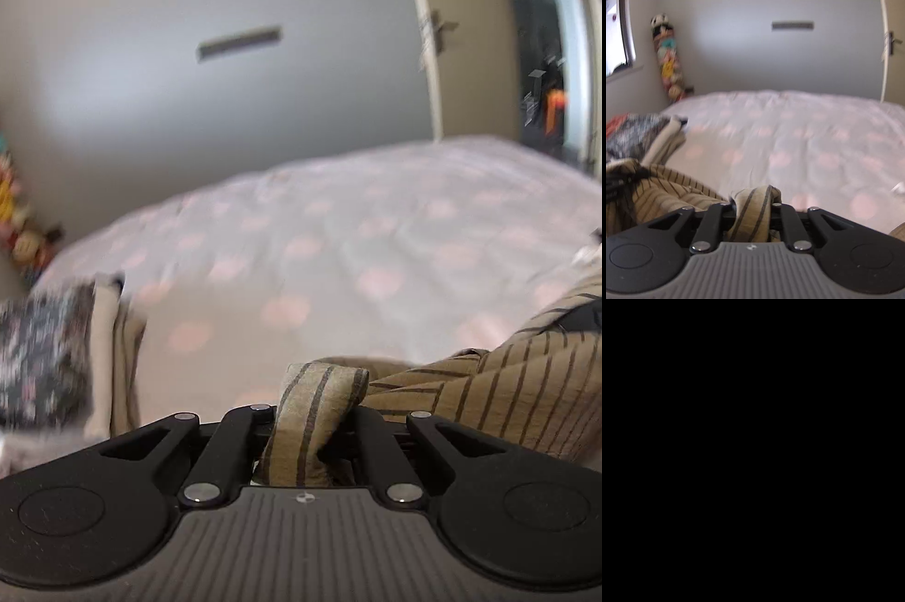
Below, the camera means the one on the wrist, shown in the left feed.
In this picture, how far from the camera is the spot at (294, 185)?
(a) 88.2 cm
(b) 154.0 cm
a
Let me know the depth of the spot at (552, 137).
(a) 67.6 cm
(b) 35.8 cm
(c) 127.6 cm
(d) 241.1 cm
d
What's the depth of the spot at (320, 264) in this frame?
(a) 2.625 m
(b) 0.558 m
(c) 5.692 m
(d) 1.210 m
b
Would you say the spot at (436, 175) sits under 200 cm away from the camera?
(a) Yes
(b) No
a
